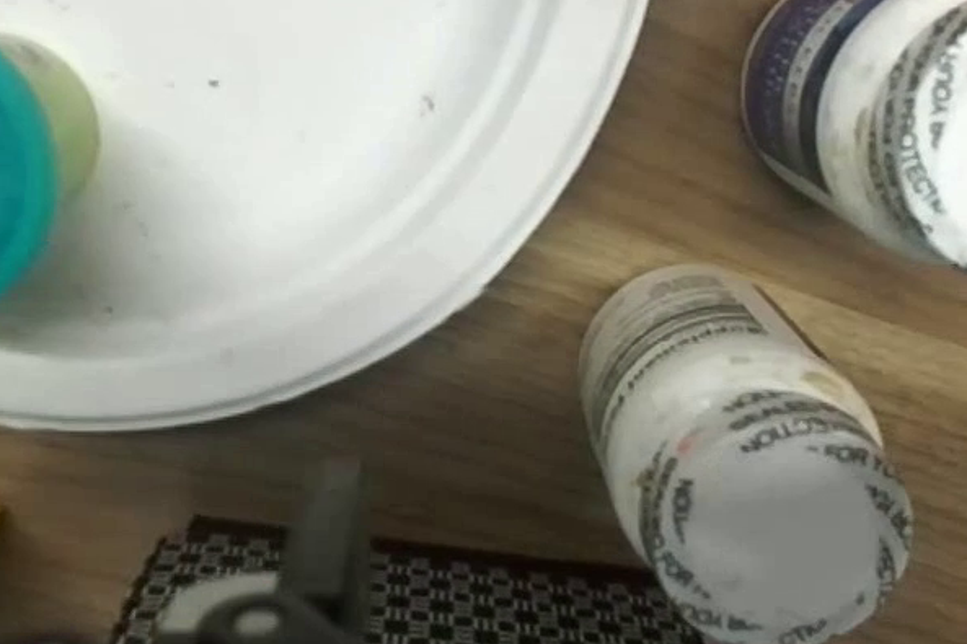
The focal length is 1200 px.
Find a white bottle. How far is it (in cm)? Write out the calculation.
Pixel: (744, 463)
Endpoints: (625, 533), (850, 383)
Apparent span = sqrt((850 - 625)**2 + (533 - 383)**2) = 270 px
Real span ~ 4.3 cm
Depth = focal length * real span / apparent span = 1200 * 4.3 / 270 = 19.1 cm
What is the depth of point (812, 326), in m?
0.260
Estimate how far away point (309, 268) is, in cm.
24.5
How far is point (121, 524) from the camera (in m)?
0.273
